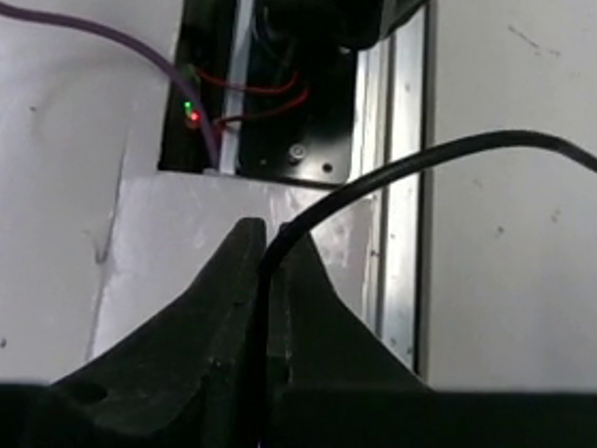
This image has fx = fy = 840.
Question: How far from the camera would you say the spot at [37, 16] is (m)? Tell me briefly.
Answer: In this image, the depth of the spot at [37, 16] is roughly 0.506 m.

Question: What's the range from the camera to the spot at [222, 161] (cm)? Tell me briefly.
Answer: The spot at [222, 161] sits 50.6 cm from the camera.

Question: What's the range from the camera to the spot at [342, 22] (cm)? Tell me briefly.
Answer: The spot at [342, 22] appears at a camera distance of 41.5 cm.

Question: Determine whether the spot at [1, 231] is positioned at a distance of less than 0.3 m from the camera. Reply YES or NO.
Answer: NO.

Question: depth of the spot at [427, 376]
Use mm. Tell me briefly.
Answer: The distance from the camera to the spot at [427, 376] is 501 mm.

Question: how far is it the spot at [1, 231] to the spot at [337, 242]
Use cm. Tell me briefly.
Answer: The spot at [1, 231] and the spot at [337, 242] are 19.3 cm apart.

